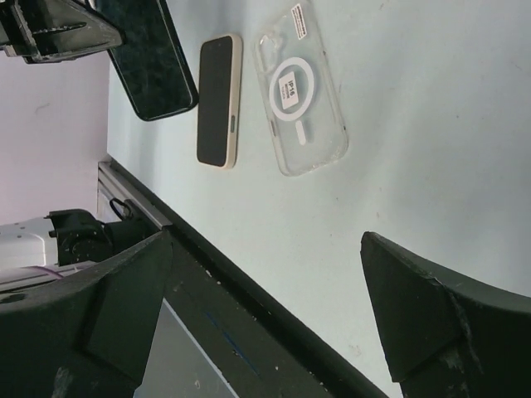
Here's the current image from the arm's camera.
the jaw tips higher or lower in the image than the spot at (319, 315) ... higher
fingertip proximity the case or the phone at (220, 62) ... the case
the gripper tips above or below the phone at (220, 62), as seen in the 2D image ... below
